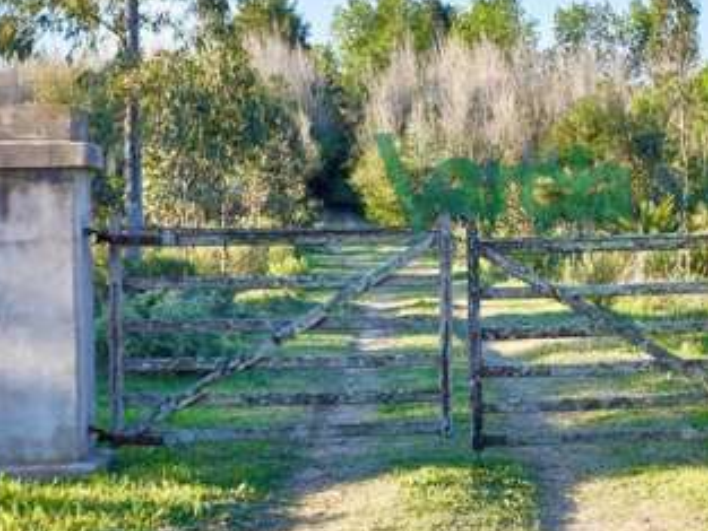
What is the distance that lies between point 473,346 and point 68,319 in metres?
2.43

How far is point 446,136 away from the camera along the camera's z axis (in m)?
33.8

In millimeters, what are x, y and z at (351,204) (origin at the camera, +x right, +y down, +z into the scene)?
(-48, -1793, 40335)

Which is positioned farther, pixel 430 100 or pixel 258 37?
pixel 258 37

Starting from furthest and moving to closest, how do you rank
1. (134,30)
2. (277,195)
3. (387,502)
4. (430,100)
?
(430,100) > (277,195) > (134,30) > (387,502)

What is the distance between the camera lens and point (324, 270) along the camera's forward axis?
84.8 feet

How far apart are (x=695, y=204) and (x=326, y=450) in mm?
20061

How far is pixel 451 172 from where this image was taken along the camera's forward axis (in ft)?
107

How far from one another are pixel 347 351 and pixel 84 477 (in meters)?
6.30

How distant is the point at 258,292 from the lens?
19911 mm

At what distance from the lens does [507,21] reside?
5211 cm

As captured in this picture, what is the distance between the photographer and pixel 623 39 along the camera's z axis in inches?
2022

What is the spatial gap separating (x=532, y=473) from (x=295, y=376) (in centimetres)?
558

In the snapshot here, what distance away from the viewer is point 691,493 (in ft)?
24.7

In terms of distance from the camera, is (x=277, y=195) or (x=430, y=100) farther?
(x=430, y=100)

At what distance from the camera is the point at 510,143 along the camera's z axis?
33789mm

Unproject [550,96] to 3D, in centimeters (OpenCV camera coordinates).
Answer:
(514, -443, 3543)

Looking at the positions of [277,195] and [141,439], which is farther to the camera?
[277,195]

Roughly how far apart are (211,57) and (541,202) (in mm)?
11026

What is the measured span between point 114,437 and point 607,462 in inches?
120

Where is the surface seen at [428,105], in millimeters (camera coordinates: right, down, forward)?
(1982, -4269, 36322)

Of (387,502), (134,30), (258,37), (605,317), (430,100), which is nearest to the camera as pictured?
(387,502)

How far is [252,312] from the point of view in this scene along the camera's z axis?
18.1 meters
